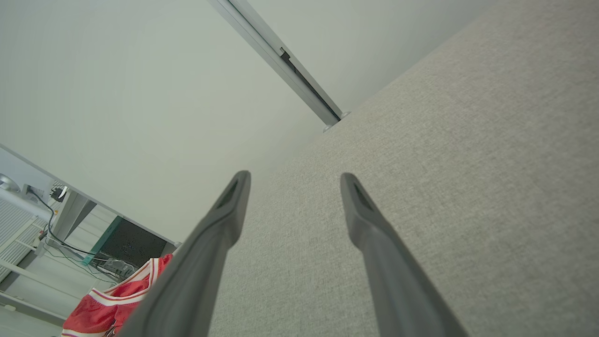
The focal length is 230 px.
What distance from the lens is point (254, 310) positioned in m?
0.24

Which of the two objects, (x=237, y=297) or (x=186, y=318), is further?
(x=237, y=297)

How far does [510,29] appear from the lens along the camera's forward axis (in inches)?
9.59

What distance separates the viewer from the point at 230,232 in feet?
0.27

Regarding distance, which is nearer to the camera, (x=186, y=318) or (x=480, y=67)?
(x=186, y=318)

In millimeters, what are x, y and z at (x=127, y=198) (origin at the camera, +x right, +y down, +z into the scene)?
(-734, 140, 969)

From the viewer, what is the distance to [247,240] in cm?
34.6

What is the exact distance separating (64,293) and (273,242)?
3485 mm

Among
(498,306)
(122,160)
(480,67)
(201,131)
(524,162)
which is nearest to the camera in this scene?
(498,306)

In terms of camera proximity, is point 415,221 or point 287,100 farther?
point 287,100

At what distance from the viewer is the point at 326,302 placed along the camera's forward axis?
19.1 cm

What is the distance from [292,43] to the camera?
1.929 ft

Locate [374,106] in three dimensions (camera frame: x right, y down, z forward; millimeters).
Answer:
(120, -95, 359)

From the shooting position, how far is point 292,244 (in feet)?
0.87

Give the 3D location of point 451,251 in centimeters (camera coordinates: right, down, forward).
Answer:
(10.3, 5.7, 15.0)

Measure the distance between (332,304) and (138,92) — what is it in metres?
0.79

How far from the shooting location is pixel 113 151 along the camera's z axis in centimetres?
82.5

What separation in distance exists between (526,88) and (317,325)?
26.4cm

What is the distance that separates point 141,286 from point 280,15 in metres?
0.69

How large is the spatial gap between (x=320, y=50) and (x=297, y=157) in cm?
32.9

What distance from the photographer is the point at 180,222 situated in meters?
1.06

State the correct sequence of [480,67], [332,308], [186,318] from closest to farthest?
[186,318] < [332,308] < [480,67]

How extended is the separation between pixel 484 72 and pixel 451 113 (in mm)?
60
